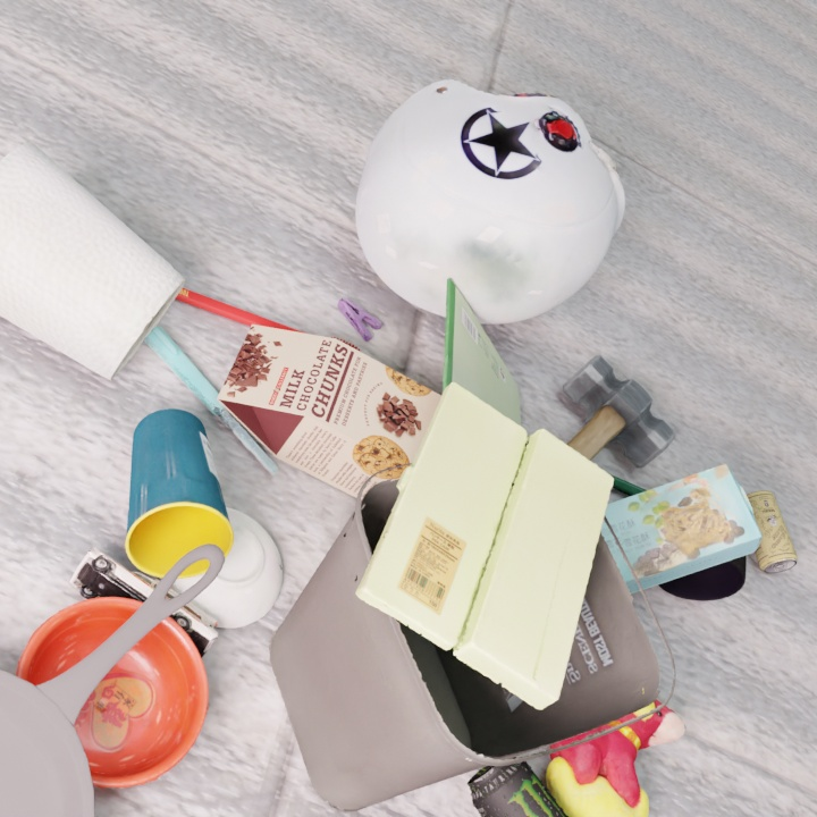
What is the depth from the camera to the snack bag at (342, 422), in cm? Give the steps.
Edge pixels: (234, 361), (417, 453)
Actual size parallel to the image plane: about 17.9 cm
Size in the image = sqrt((417 - 234)^2 + (453 - 361)^2) = 205 px
Focal length: about 1040 px
Distance from the camera = focal length * actual size / size in the image = 1040 * 17.9 / 205 = 90.8 cm
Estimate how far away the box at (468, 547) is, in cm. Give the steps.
Edge pixels: (546, 430), (439, 647)
Actual size parallel to the image plane: about 15.2 cm
Size in the image = sqrt((546 - 439)^2 + (647 - 430)^2) = 242 px
Distance from the camera = focal length * actual size / size in the image = 1040 * 15.2 / 242 = 65.3 cm
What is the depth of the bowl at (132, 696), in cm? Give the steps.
Edge pixels: (65, 607), (175, 765)
Actual size parallel to the image plane: about 13.2 cm
Size in the image = sqrt((175 - 65)^2 + (765 - 607)^2) = 193 px
Distance from the camera = focal length * actual size / size in the image = 1040 * 13.2 / 193 = 71.1 cm
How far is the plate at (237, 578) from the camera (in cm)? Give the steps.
Edge pixels: (258, 522), (217, 628)
Actual size parallel to the image plane: about 8.9 cm
Size in the image = sqrt((258 - 217)^2 + (628 - 522)^2) = 114 px
Distance from the camera = focal length * actual size / size in the image = 1040 * 8.9 / 114 = 81.2 cm
